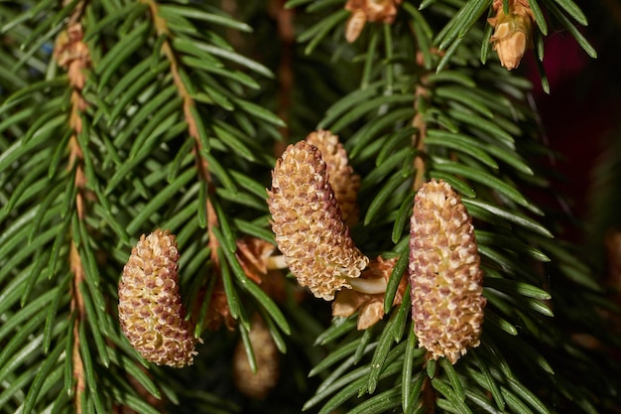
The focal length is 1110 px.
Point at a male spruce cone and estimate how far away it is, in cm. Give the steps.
Position in the image: (444, 273)
Endpoints: (436, 182), (452, 362)
Span in pixels = sqrt((452 - 436)^2 + (362 - 182)^2) = 181 px
True span: about 2.4 cm
Distance = focal length * true span / span in pixels = 1110 * 2.4 / 181 = 14.7 cm
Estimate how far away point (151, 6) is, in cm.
19.7
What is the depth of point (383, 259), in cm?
16.8
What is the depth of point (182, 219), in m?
0.181
